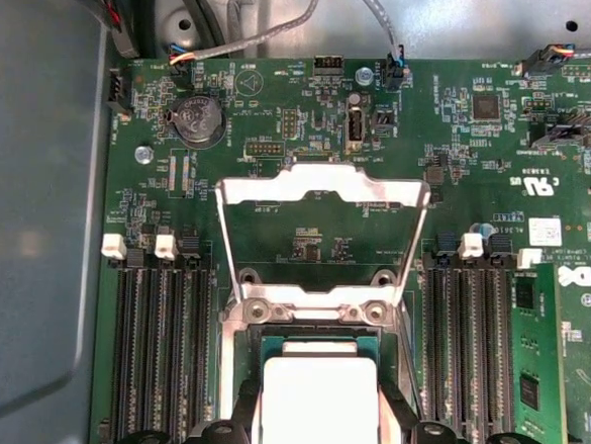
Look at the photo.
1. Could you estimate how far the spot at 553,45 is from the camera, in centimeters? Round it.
15 centimeters
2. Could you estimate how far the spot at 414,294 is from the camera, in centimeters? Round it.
16 centimeters
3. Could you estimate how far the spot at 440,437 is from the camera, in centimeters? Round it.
10 centimeters
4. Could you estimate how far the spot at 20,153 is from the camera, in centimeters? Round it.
12 centimeters
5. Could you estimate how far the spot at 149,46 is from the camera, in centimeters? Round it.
19 centimeters
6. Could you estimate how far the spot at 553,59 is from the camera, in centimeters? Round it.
16 centimeters
